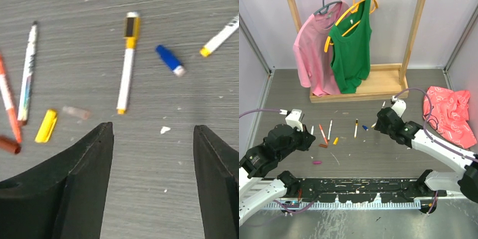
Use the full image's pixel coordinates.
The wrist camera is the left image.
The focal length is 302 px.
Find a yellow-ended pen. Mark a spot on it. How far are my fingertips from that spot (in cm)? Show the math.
Where the fingertips would meet: pixel (152, 130), depth ≈ 14.9 cm
Yellow-ended pen: pixel (126, 63), depth ≈ 33.2 cm
Forward = object depth − fingertip depth = 33.2 − 14.9 = 18.3 cm
Right of the fingertips ≈ -3.1 cm
Down from the fingertips ≈ -5.2 cm
Straight-line distance = √(forward² + right² + down²) = √(18.3² + (-3.1)² + (-5.2)²) = 19.3 cm
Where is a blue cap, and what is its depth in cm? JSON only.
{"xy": [169, 59], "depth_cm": 30.9}
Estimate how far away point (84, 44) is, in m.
0.361
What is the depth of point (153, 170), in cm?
31.9
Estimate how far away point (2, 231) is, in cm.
5.0
